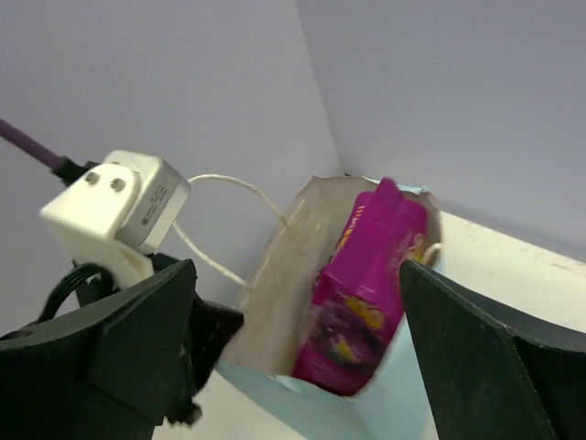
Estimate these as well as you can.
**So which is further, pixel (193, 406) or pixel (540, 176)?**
Pixel (540, 176)

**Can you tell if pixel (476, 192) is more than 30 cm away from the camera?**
Yes

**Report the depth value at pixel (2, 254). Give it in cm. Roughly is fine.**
About 40 cm

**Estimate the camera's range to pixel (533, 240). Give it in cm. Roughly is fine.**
About 54 cm

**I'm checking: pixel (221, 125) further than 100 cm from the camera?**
No

